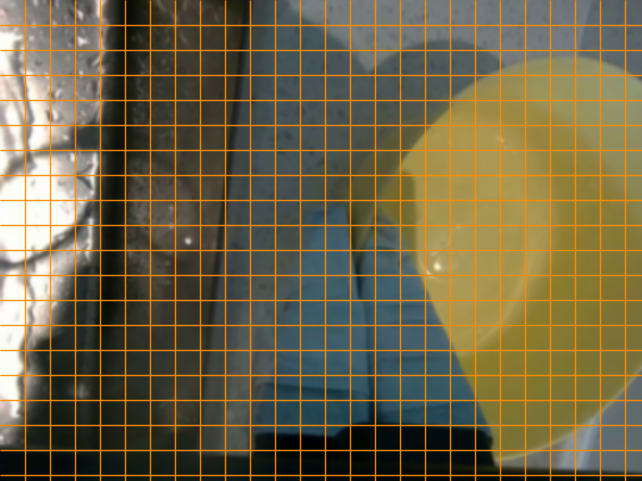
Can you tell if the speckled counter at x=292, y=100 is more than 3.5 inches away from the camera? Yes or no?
yes

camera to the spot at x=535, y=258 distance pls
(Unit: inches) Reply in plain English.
The distance from the camera to the spot at x=535, y=258 is 7.8 inches.

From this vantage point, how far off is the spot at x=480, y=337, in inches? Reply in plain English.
The camera is separated from the spot at x=480, y=337 by 7.9 inches.

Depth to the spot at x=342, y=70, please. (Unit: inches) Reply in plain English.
The range from the camera to the spot at x=342, y=70 is 5.7 inches.

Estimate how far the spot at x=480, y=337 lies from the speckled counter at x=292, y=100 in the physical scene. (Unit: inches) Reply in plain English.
Measured point to point, the speckled counter at x=292, y=100 and the spot at x=480, y=337 are 5.4 inches apart.

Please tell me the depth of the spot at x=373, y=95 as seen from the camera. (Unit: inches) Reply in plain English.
The spot at x=373, y=95 lies at roughly 6.1 inches from the camera.

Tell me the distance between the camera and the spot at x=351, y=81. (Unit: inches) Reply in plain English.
The camera sees the spot at x=351, y=81 at a depth of 5.8 inches.

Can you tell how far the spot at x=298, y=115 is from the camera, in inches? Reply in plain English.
The distance between the camera and the spot at x=298, y=115 comes out to 5.5 inches.

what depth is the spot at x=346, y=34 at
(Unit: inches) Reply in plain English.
From the viewpoint of this photo, the spot at x=346, y=34 is 5.7 inches away.

